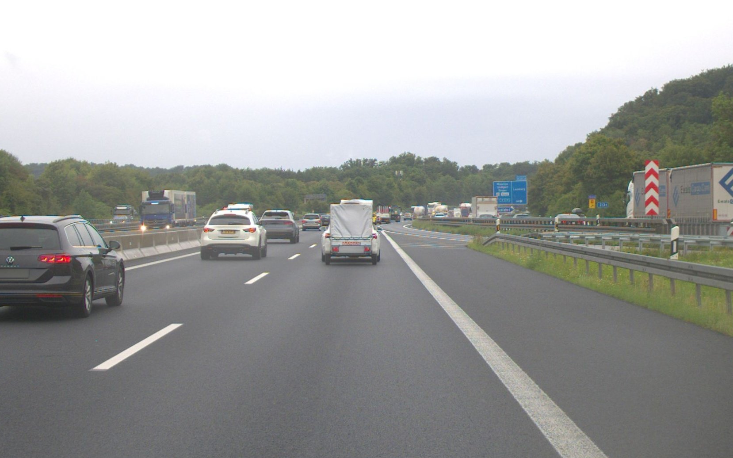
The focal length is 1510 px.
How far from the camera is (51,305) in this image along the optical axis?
20.2 m

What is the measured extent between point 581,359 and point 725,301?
8473 millimetres

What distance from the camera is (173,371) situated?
47.2 feet

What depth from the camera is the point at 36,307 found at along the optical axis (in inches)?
792

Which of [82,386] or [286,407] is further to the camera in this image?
[82,386]

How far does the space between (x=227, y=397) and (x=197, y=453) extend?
2.98 metres

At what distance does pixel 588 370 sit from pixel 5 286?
8649 millimetres

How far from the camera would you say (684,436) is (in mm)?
10462

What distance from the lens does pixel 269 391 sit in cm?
1302

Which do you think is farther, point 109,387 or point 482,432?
point 109,387

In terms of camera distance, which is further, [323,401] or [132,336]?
[132,336]

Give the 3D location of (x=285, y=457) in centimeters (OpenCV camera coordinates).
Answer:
(-51, 144, 959)

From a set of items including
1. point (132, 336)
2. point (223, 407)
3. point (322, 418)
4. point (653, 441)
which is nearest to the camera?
point (653, 441)

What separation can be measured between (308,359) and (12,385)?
3.39 metres

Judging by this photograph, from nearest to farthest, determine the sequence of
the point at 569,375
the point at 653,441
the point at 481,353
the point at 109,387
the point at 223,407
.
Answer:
the point at 653,441
the point at 223,407
the point at 109,387
the point at 569,375
the point at 481,353

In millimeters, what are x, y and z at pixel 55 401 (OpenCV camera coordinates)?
(-2511, 1379, 12209)

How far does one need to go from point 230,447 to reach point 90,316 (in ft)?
37.5

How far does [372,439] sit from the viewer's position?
10109 mm

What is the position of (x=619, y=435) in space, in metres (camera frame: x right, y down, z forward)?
(1.73, 1.40, 10.38)

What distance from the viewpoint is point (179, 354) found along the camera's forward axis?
625 inches

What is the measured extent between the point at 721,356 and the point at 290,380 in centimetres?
510

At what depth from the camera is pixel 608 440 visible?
33.8 feet

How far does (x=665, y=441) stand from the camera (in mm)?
10124
